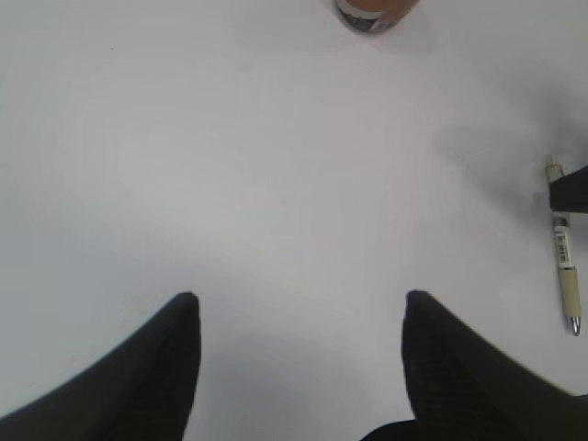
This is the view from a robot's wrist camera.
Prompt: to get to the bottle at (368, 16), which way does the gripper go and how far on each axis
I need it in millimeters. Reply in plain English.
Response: Relative to the gripper's fingertips, the bottle at (368, 16) is positioned 47 mm right, 82 mm up and 237 mm forward.

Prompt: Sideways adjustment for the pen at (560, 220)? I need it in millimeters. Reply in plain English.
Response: To line the gripper up with the pen at (560, 220), it needs to move 204 mm right.

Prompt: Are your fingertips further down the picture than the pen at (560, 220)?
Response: Yes.

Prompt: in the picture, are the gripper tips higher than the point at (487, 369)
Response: Yes.

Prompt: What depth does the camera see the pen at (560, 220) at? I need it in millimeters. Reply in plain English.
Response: The pen at (560, 220) appears at a camera distance of 356 mm.

